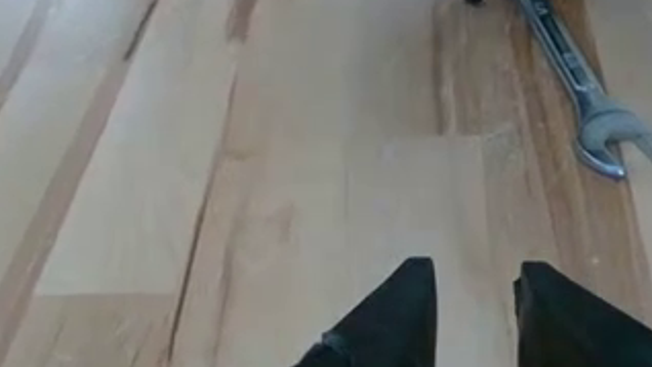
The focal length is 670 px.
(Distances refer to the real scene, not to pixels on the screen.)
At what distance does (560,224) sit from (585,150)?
30 mm

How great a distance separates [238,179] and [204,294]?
42 millimetres

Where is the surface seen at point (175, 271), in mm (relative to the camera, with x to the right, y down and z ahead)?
(-43, 26, 201)

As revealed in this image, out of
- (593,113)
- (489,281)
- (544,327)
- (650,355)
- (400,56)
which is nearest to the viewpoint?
(650,355)

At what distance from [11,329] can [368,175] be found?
0.365 feet

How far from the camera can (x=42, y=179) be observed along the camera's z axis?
0.774 ft

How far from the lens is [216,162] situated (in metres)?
0.227

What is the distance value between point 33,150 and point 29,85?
0.038m

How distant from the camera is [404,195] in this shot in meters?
0.205

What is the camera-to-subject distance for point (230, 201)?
215 millimetres

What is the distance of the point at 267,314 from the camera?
0.186 metres

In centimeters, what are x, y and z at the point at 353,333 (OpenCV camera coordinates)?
(0.3, 1.7, 7.7)

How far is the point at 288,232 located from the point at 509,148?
75 mm

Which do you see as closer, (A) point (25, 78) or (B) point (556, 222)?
(B) point (556, 222)

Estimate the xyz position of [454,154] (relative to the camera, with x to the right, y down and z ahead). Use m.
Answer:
(0.042, -0.009, 0.212)

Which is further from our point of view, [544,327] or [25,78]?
[25,78]

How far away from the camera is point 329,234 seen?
200 millimetres

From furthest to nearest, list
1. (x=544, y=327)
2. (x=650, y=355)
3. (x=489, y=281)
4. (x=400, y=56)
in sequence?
(x=400, y=56) > (x=489, y=281) > (x=544, y=327) > (x=650, y=355)

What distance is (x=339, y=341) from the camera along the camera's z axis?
0.247 ft

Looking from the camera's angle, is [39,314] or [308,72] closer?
[39,314]

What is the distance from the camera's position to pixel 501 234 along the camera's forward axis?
189mm

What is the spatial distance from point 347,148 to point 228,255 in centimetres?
5.2

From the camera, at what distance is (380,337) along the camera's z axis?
7.6 cm
